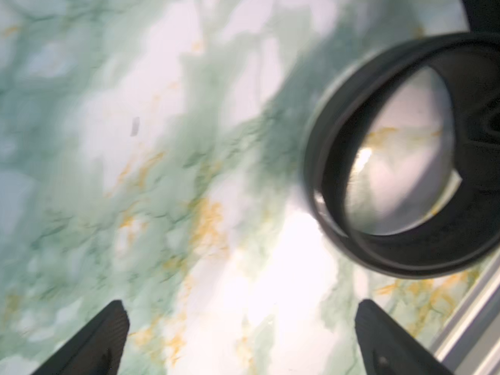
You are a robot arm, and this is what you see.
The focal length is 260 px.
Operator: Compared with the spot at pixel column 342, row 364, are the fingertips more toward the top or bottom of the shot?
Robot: The fingertips are closer to the top edge than the spot at pixel column 342, row 364.
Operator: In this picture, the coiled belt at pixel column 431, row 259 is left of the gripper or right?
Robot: Horizontally, the coiled belt at pixel column 431, row 259 is offset from the gripper to the right.
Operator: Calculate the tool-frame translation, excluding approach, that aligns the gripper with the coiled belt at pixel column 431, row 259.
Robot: To center the coiled belt at pixel column 431, row 259 on the tool axis, the gripper moves 11.2 centimeters right and 2.2 centimeters down.
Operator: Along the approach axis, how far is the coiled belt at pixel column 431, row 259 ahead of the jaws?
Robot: Along the gripper's pointing direction, the coiled belt at pixel column 431, row 259 lies ahead of the fingertips by 4.7 centimeters.
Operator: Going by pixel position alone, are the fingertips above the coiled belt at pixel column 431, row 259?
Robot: No.
